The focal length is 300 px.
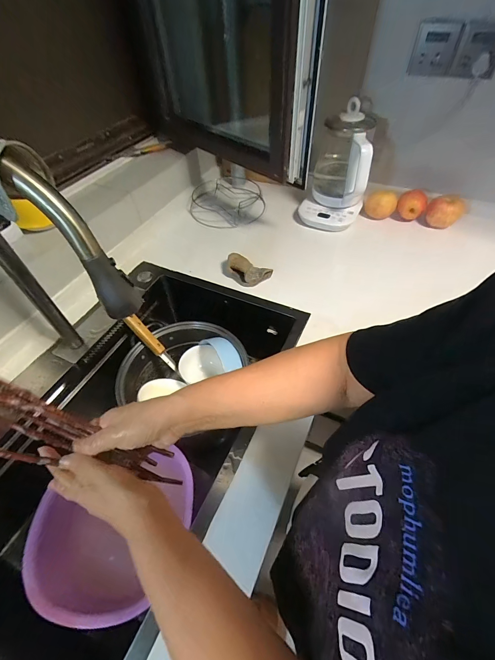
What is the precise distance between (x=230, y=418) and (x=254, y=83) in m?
0.88

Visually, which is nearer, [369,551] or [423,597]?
[423,597]

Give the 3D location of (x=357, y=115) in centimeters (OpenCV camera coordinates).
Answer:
(27.2, -53.2, 73.6)

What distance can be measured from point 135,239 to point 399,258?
75.1 cm

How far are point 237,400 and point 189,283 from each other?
461 mm

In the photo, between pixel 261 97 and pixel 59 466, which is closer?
pixel 59 466

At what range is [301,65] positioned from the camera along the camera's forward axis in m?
0.49

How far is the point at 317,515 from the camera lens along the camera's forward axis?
0.30 metres

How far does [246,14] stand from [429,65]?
49.2cm

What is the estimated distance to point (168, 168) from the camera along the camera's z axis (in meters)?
0.83

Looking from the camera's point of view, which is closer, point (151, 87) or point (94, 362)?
point (94, 362)

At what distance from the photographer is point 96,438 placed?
310 millimetres

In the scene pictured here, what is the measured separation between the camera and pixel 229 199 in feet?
3.14

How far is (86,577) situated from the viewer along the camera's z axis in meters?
0.46

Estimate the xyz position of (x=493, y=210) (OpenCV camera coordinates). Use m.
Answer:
(0.679, -0.332, 0.820)

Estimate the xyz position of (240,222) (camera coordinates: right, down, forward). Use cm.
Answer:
(-2.0, -31.4, 86.3)

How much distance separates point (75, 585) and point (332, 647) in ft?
1.40

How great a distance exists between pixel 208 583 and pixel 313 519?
4.42 inches

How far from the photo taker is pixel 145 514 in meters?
0.27

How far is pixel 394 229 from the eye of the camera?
87.9cm

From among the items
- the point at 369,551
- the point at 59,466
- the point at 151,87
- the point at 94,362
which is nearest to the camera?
the point at 369,551

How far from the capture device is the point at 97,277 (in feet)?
1.19

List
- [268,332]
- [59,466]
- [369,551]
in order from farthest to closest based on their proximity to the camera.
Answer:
[268,332] → [59,466] → [369,551]
